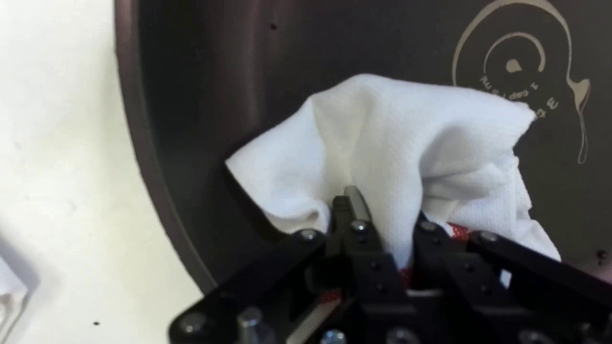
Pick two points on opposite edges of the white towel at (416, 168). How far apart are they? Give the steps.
Physical span: about 11.5 cm
Edge pixels: (235, 177), (517, 164)
Span in the image = sqrt((517 - 235)^2 + (177 - 164)^2) = 282 px
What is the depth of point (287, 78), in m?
0.161
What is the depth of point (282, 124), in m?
0.155
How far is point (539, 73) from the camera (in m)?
0.168
